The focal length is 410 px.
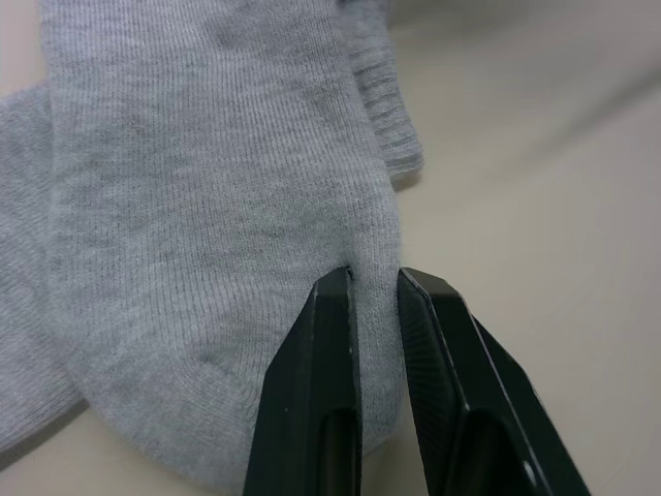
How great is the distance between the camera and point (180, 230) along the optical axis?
0.317ft

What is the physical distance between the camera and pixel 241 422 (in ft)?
0.27

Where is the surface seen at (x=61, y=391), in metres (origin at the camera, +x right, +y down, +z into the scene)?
(-0.058, 0.031, 0.086)

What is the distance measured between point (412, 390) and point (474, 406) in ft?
0.06

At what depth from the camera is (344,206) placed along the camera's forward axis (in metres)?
0.10

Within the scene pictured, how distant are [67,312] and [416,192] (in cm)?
8.9

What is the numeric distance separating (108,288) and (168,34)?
68 millimetres

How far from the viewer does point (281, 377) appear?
0.06 m

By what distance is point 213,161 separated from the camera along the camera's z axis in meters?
0.10

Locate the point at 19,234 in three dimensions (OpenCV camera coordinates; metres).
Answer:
(-0.075, -0.003, 0.096)

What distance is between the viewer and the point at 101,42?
10.4cm

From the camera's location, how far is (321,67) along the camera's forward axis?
0.11 meters

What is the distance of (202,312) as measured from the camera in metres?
0.09

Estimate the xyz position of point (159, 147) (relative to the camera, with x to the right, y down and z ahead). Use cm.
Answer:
(-4.2, -2.5, 10.1)

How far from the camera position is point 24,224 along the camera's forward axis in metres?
0.10

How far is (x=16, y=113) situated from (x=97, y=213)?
4.1cm

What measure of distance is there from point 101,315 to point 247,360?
3.2cm

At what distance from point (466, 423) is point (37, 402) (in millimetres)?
87
